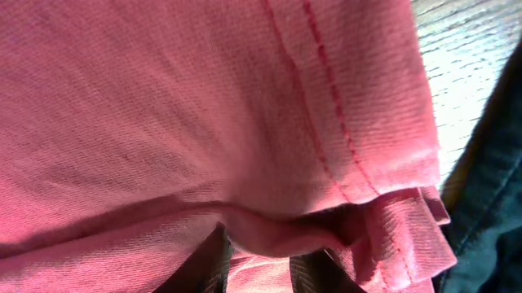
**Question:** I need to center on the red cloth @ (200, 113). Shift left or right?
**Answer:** Left.

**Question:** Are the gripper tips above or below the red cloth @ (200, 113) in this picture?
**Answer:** Below.

